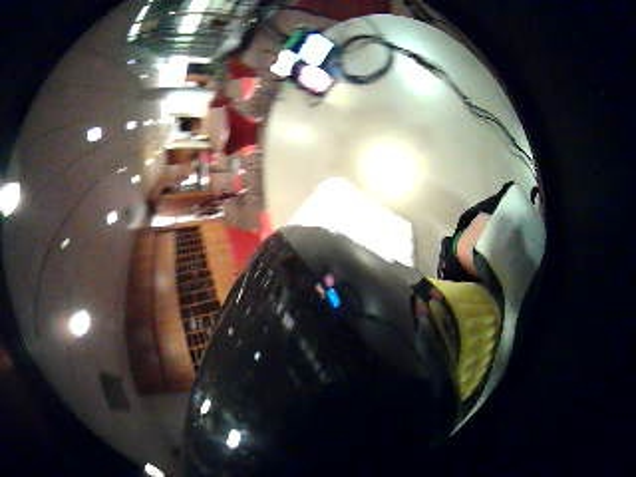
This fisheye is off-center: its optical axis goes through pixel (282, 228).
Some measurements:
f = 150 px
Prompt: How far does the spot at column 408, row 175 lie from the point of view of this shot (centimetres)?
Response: ~22.8 cm

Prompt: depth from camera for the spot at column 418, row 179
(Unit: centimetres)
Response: ~21.3 cm

